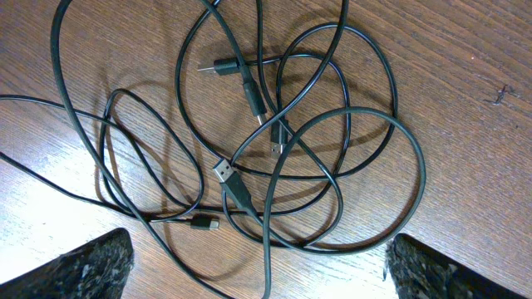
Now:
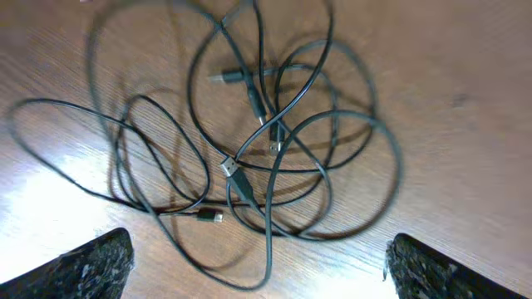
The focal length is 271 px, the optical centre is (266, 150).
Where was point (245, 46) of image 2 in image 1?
[241, 31]
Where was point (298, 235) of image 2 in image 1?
[303, 246]
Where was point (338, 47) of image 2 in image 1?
[352, 32]
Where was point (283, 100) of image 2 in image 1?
[287, 94]
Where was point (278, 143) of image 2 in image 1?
[280, 144]
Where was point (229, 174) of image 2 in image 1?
[222, 180]
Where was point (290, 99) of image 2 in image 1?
[294, 94]
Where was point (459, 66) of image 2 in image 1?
[503, 51]
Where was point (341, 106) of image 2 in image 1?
[354, 102]
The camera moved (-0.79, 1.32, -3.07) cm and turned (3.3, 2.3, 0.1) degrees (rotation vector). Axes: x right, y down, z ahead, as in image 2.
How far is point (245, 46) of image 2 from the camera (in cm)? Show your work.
Match in image 1: (241, 31)
Lens distortion: small
Without the rotation = (241, 31) rotated by (-3.3, -2.3, -0.1) degrees = (230, 49)
Shift in x = 230 - 245 = -15 px
Pixels from centre = 230 - 266 = -36 px
Depth = (focal length * move right - pixels from centre * move ahead) / shift = (271 * (-0.79) - (-36) * (-3.07)) / (-15) = (-214.09 - 110.52) / (-15) = -324.61 / (-15) = 21.6 cm
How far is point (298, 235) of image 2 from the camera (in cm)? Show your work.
Match in image 1: (303, 246)
Lens distortion: small
Without the rotation = (303, 246) rotated by (-3.3, -2.3, -0.1) degrees = (293, 263)
Shift in y = 263 - 235 = 28 px
Pixels from centre = 263 - 150 = 113 px
Depth = (focal length * move down - pixels from centre * move ahead) / shift = (271 * 1.32 - 113 * (-3.07)) / 28 = (357.72 - (-346.91)) / 28 = 704.63 / 28 = 25.2 cm
